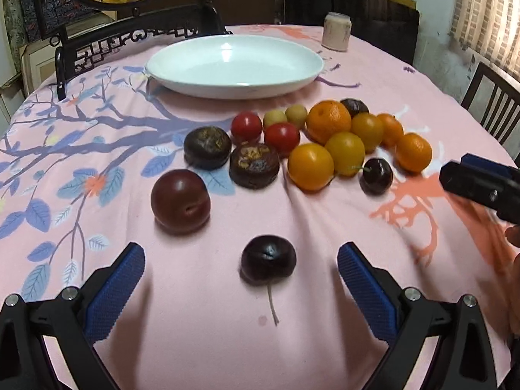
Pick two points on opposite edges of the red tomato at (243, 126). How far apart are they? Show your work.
Physical size: about 2.8 cm
Edges: (231, 129), (261, 123)
Apparent size = sqrt((261 - 231)^2 + (129 - 123)^2) = 31 px
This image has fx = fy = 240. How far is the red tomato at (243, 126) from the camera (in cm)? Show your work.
Distance = focal length * physical size / apparent size = 240 * 2.8 / 31 = 21.7 cm
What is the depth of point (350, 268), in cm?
9.9
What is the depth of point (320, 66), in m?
0.287
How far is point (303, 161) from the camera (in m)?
0.166
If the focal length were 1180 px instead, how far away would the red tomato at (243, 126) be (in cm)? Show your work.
Distance = focal length * physical size / apparent size = 1180 * 2.8 / 31 = 106.6 cm
